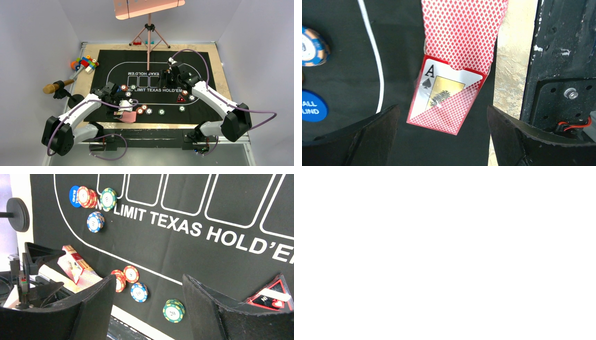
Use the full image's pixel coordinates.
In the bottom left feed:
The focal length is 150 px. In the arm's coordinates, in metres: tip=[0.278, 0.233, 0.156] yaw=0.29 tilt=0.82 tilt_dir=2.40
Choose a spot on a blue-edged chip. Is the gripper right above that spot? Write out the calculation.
Blue-edged chip: pixel (95, 222)
Spot straight below the gripper: (186, 263)
Gap right in the picture ≈ -0.196 m
Gap up in the picture ≈ 0.082 m
Picture right, in the arm's axes = (cos(yaw), sin(yaw)) = (cos(0.29), sin(0.29)) = (0.958, 0.286)
Picture up, in the arm's axes = (-sin(yaw), cos(yaw)) = (-0.286, 0.958)
Move = gap right · picture right + gap up · picture up = -0.196 · (0.958, 0.286) + 0.082 · (-0.286, 0.958) = (-0.211, 0.023) m
Target = tip + move = (0.278, 0.233) + (-0.211, 0.023) = (0.067, 0.256) m
Distance to move = √((-0.211)² + 0.023²) = 0.212 m
Lined up (within 0.02 m)? 0.212 ≥ 0.02, so no
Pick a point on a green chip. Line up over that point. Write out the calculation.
Green chip: pixel (108, 199)
Spot straight below the gripper: (186, 263)
Gap right in the picture ≈ -0.156 m
Gap up in the picture ≈ 0.126 m
Picture right, in the arm's axes = (cos(yaw), sin(yaw)) = (cos(0.29), sin(0.29)) = (0.958, 0.286)
Picture up, in the arm's axes = (-sin(yaw), cos(yaw)) = (-0.286, 0.958)
Move = gap right · picture right + gap up · picture up = -0.156 · (0.958, 0.286) + 0.126 · (-0.286, 0.958) = (-0.185, 0.076) m
Target = tip + move = (0.278, 0.233) + (-0.185, 0.076) = (0.093, 0.309) m
Distance to move = √((-0.185)² + 0.076²) = 0.200 m
Already lined up (within 0.02 m)? 0.200 ≥ 0.02, so no
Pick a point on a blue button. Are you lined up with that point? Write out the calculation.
Blue button: pixel (73, 194)
Spot straight below the gripper: (186, 263)
Gap right in the picture ≈ -0.269 m
Gap up in the picture ≈ 0.150 m
Picture right, in the arm's axes = (cos(yaw), sin(yaw)) = (cos(0.29), sin(0.29)) = (0.958, 0.286)
Picture up, in the arm's axes = (-sin(yaw), cos(yaw)) = (-0.286, 0.958)
Move = gap right · picture right + gap up · picture up = -0.269 · (0.958, 0.286) + 0.150 · (-0.286, 0.958) = (-0.301, 0.067) m
Target = tip + move = (0.278, 0.233) + (-0.301, 0.067) = (-0.023, 0.300) m
Distance to move = √((-0.301)² + 0.067²) = 0.308 m
Lined up (within 0.02 m)? 0.308 ≥ 0.02, so no
